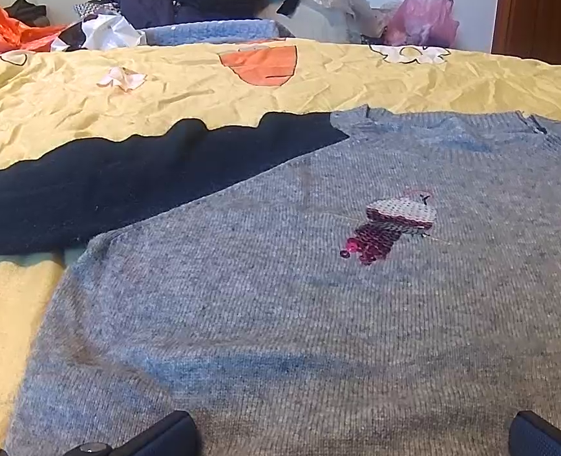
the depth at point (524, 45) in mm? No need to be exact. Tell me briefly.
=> 1995 millimetres, roughly.
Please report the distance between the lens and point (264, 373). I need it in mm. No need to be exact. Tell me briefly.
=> Somewhere near 157 millimetres.
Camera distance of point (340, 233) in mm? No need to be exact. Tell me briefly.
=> Close to 226 millimetres.
